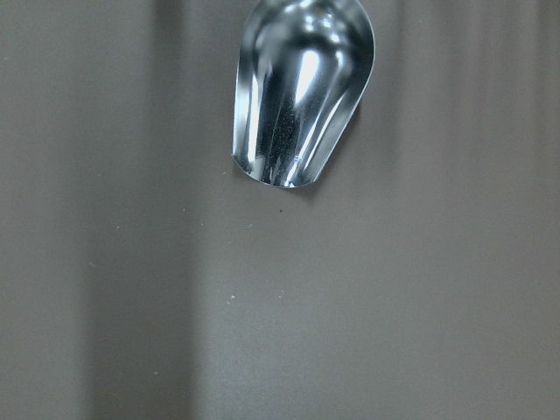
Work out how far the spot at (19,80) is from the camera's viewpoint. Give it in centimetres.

31.6 cm.

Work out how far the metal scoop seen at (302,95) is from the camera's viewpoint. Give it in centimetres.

30.0 cm.

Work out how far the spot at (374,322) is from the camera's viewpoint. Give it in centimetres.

33.6 cm.

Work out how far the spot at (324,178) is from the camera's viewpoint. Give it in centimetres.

33.1 cm.

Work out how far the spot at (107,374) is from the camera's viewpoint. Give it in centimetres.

32.5 cm.

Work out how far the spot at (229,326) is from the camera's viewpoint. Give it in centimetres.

32.9 cm.

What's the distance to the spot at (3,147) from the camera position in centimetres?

31.6 cm.

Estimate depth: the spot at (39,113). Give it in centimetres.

31.7 cm.

